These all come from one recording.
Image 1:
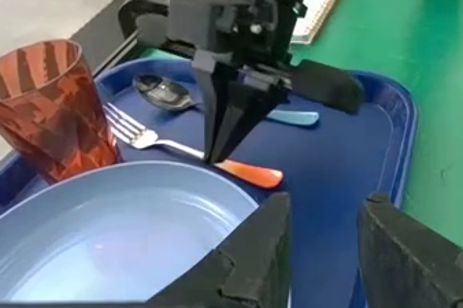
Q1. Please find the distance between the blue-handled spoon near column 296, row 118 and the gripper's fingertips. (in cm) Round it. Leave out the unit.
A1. 34

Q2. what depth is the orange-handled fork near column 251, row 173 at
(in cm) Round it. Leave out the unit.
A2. 39

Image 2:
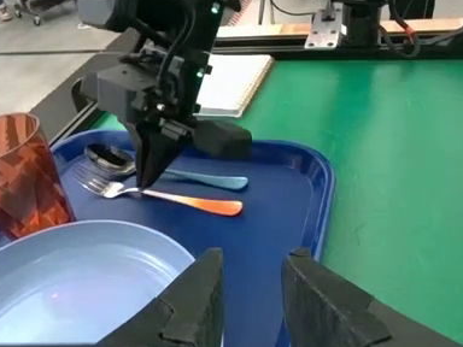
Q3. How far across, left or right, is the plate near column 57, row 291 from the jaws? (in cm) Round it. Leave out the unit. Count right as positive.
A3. -16

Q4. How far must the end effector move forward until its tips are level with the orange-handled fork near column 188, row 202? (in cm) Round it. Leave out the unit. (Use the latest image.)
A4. 30

